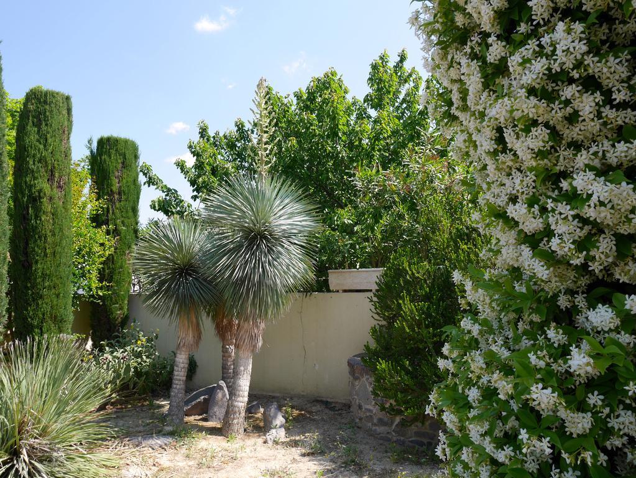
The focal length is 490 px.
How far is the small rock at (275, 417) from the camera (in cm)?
613.5
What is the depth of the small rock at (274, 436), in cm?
577.0
